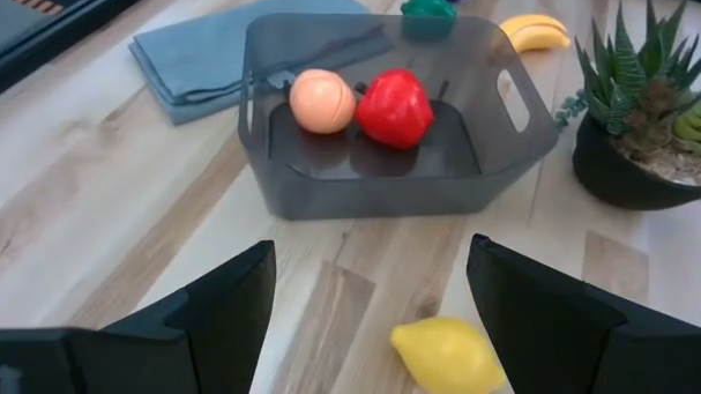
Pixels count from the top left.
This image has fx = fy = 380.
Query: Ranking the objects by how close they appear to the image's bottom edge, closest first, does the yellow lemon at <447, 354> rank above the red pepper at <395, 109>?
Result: Yes.
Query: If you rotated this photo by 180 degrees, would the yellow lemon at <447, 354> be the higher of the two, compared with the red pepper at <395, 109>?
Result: Yes.
